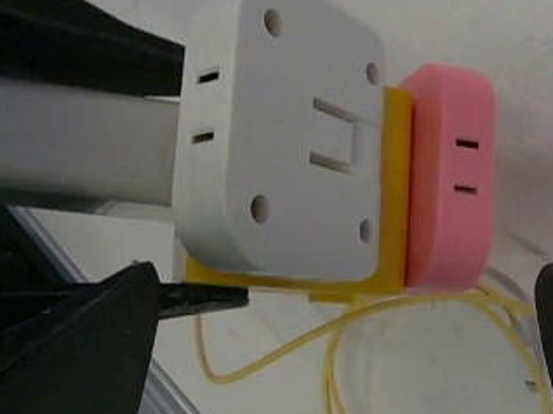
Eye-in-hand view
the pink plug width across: 0.8 in
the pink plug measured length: 2.3 in
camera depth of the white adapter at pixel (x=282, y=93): 5.8 in
